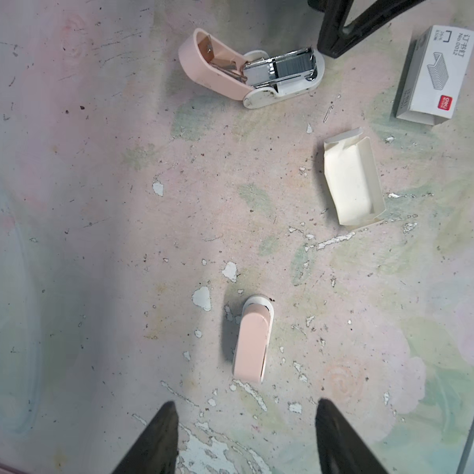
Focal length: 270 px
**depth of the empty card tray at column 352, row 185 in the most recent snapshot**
Approx. 21.6 cm

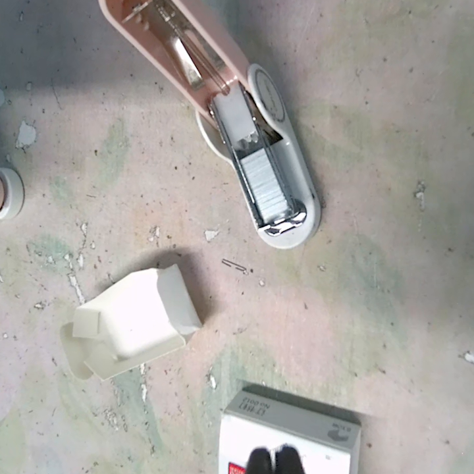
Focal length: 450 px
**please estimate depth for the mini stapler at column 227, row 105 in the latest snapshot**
Approx. 17.2 cm

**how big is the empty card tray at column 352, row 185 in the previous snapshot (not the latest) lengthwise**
Approx. 7.0 cm

